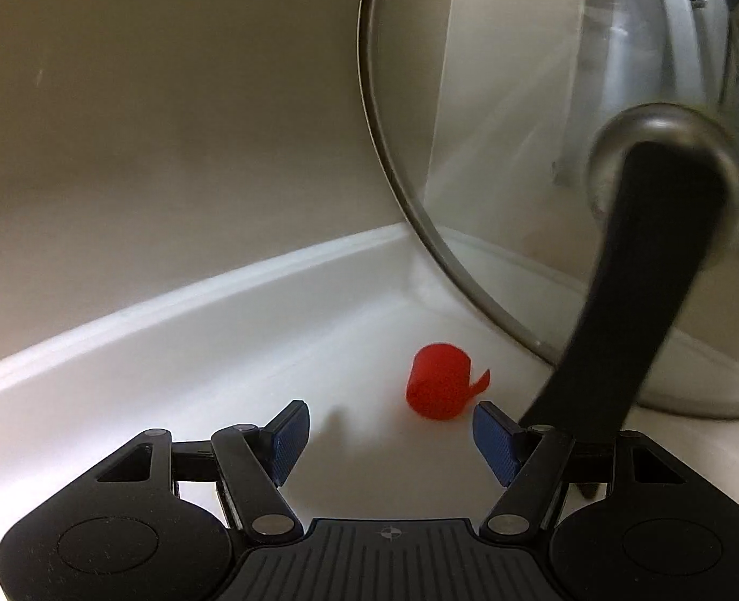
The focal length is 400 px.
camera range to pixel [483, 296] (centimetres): 26
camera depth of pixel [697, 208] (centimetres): 9
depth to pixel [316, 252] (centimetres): 24
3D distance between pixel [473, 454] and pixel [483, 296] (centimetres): 11
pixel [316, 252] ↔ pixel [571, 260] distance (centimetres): 16
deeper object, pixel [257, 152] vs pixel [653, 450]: pixel [257, 152]
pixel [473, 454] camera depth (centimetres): 18
